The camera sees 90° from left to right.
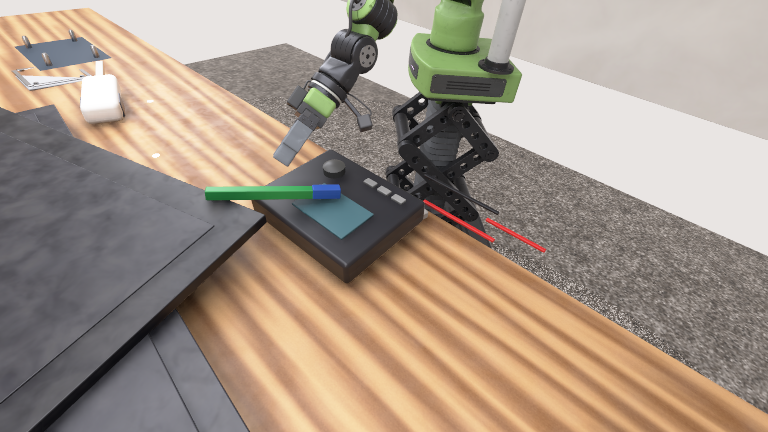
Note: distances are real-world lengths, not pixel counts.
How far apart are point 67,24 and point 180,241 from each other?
147.6 centimetres

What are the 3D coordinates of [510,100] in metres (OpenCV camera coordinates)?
(0.328, -0.300, 1.001)

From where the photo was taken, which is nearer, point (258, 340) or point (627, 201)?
point (258, 340)

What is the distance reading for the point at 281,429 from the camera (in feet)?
1.532

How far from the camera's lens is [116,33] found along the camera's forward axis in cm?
143.7

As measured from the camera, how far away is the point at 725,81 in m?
1.366

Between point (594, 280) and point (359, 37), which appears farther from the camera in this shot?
point (594, 280)

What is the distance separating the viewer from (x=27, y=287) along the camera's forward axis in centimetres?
50.0

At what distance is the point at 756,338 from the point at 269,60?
3628 millimetres

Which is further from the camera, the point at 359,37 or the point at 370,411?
the point at 359,37

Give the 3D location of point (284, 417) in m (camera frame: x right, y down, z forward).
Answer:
(-0.123, 0.249, 0.478)

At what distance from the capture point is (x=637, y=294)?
1.696m

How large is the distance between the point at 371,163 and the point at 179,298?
6.045 feet

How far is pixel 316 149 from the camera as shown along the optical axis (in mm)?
952

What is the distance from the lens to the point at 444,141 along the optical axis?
1.201 meters

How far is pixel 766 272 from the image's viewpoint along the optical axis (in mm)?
1881

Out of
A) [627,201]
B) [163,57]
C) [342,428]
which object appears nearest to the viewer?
[342,428]

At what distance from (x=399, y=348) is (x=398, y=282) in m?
0.123

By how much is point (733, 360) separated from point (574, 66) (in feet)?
4.334

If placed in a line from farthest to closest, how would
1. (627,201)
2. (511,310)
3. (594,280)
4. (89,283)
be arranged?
1. (627,201)
2. (594,280)
3. (511,310)
4. (89,283)

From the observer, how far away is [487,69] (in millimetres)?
942

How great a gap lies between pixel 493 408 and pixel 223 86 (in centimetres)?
301.9

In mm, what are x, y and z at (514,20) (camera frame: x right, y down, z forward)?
(297, -445, 878)
